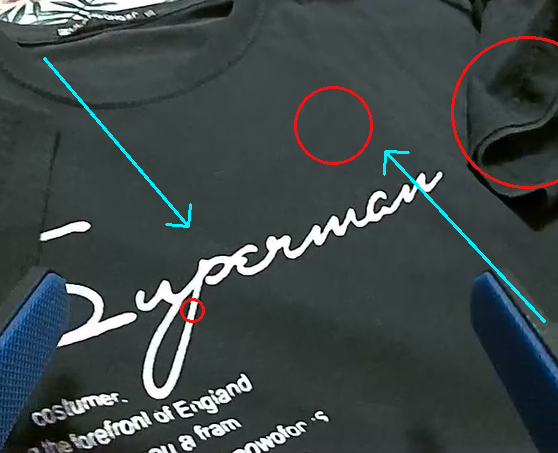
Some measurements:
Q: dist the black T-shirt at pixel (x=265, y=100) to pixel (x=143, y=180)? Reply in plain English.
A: Somewhere around 72 mm.
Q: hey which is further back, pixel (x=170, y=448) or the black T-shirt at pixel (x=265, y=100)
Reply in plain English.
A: The black T-shirt at pixel (x=265, y=100) sits farther back.
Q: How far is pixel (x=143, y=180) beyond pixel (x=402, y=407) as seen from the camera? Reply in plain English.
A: 36 mm more distance.
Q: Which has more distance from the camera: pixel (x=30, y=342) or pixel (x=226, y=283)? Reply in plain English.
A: That's pixel (x=226, y=283).
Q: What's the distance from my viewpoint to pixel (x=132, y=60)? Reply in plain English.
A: Around 224 mm.
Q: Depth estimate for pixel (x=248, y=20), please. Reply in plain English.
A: Pixel (x=248, y=20) sits about 248 mm away.
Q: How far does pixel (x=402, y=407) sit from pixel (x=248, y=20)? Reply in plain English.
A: It comes to 208 mm.
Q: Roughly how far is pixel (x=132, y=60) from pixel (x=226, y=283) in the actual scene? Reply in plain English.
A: Looks like 132 mm.
